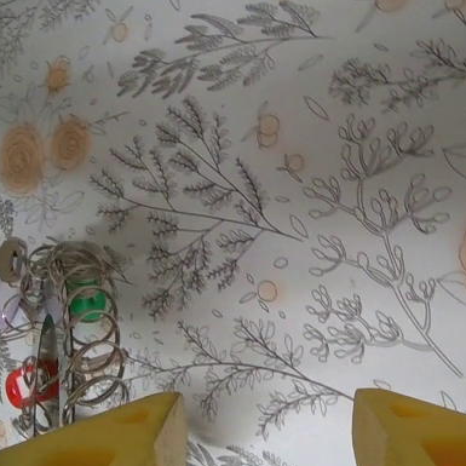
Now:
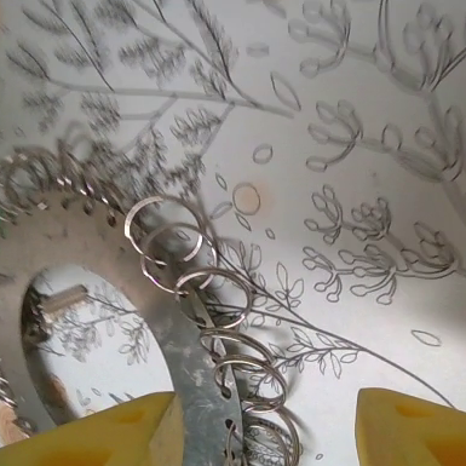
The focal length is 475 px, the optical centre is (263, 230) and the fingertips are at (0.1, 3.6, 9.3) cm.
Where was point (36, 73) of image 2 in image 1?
[114, 192]
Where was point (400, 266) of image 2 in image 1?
[366, 338]
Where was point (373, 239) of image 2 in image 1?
[350, 320]
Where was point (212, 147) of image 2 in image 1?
[245, 255]
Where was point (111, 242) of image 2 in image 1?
[157, 316]
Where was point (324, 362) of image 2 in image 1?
[315, 404]
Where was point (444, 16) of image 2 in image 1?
[392, 196]
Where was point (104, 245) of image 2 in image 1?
[150, 318]
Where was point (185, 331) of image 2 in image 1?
[212, 383]
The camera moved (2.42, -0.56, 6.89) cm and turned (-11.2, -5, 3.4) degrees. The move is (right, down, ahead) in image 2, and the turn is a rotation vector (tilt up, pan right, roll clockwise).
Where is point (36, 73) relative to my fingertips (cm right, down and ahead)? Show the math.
Same point in image 1: (114, 192)
Lens distortion: small
Corrected for the turn = (114, 192) rotated by (11.2, 5, -3.4) degrees = (150, 106)
Parallax in x = 150 - 36 = 114 px
Pixels from centre = 150 - 263 = -113 px
Depth = (focal length * move right - pixels from centre * move ahead) / parallax = (475 * 2.42 - (-113) * 6.89) / 114 = (1149.5 - (-778.57)) / 114 = 1928.07 / 114 = 16.9 cm
Right of the camera ≈ -8.2 cm
Down from the camera ≈ -5.7 cm
From the fingertips = (right, down, depth) - fingertips = (-8.2, -5.7, 16.9) - (0.1, 3.6, 9.3) = (-8.3, -9.3, 7.6) cm
If I closed now, would that point be between the fingertips? no
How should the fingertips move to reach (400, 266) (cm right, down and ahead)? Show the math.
Same point in image 1: (366, 338)
Lens distortion: small
Corrected for the turn = (366, 338) rotated by (11.2, 5, -3.4) degrees = (411, 237)
Parallax in y = 237 - 266 = -29 px
Pixels from centre = 237 - 230 = 7 px
Depth = (focal length * move down - pixels from centre * move ahead) / parallax = (475 * (-0.56) - 7 * 6.89) / (-29) = (-266 - 48.23) / (-29) = -314.23 / (-29) = 10.8 cm
Right of the camera = (x - centre x) * depth / focal length = (400 - 263) * 10.8 / 475 = 3.1 cm
Down from the camera = (y - centre y) * depth / focal length = (266 - 230) * 10.8 / 475 = 0.8 cm
From the fingertips = (right, down, depth) - fingertips = (3.1, 0.8, 10.8) - (0.1, 3.6, 9.3) = (3.0, -2.8, 1.5) cm
If I closed now, would that point be between the fingertips? no
